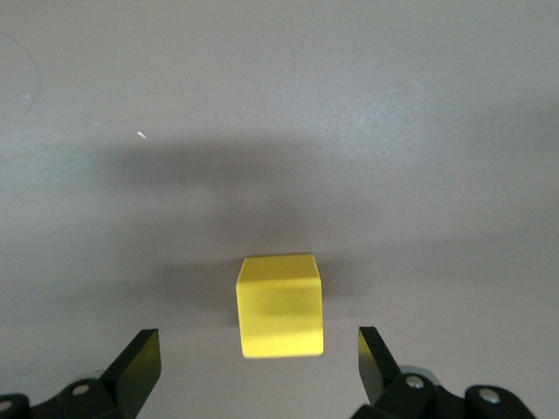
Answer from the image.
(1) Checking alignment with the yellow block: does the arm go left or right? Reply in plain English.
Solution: Pretty sure it's right.
